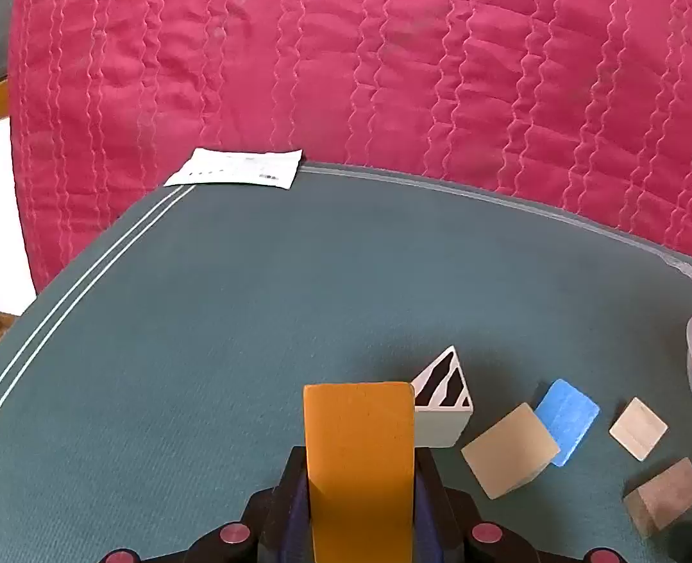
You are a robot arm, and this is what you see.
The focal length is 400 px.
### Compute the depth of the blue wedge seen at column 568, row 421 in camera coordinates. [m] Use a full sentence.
Relative to the camera, the blue wedge seen at column 568, row 421 sits at a depth of 0.165 meters.

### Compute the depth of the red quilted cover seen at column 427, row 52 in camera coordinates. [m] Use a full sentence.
Relative to the camera, the red quilted cover seen at column 427, row 52 sits at a depth of 0.420 meters.

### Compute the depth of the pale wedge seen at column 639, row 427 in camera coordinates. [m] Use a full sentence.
Relative to the camera, the pale wedge seen at column 639, row 427 sits at a depth of 0.170 meters.

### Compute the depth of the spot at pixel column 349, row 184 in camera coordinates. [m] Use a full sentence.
Relative to the camera, the spot at pixel column 349, row 184 sits at a depth of 0.438 meters.

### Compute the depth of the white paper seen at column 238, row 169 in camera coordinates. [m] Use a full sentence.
Relative to the camera, the white paper seen at column 238, row 169 sits at a depth of 0.439 meters.

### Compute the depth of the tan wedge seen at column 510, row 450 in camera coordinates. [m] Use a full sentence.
Relative to the camera, the tan wedge seen at column 510, row 450 sits at a depth of 0.150 meters.

